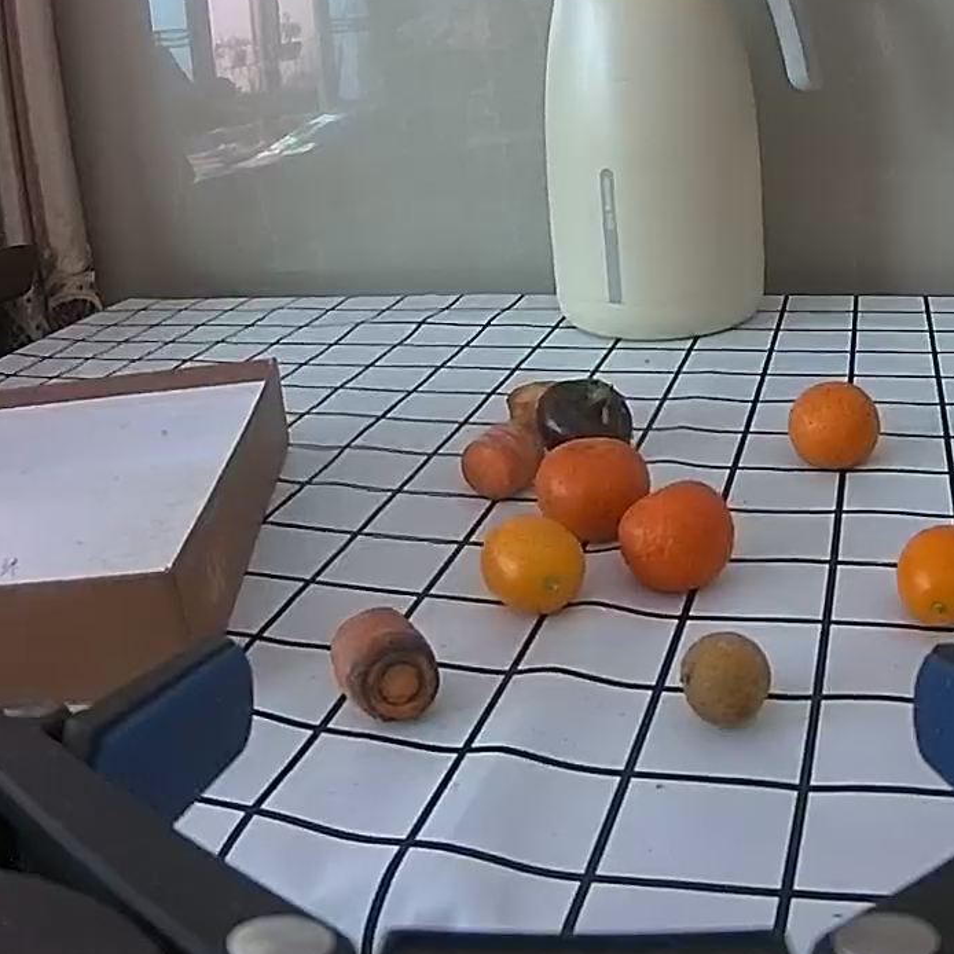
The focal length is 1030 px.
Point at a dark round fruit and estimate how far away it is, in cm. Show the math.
Position in the image: (578, 408)
Opposite edges: (536, 416), (629, 408)
Apparent span = sqrt((629 - 536)^2 + (416 - 408)^2) = 93 px
Actual span: about 4.0 cm
Depth = focal length * actual span / apparent span = 1030 * 4.0 / 93 = 44.3 cm
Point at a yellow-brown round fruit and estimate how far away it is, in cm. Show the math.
Position in the image: (722, 668)
Opposite edges: (725, 633), (725, 726)
Apparent span = 726 - 633 = 93 px
Actual span: about 2.6 cm
Depth = focal length * actual span / apparent span = 1030 * 2.6 / 93 = 28.8 cm
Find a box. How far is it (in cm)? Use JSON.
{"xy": [43, 539], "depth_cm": 40.4}
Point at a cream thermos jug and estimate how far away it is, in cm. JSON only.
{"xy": [646, 80], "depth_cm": 56.1}
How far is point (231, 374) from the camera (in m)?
0.472
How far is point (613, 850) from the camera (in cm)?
23.3
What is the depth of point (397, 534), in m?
0.402
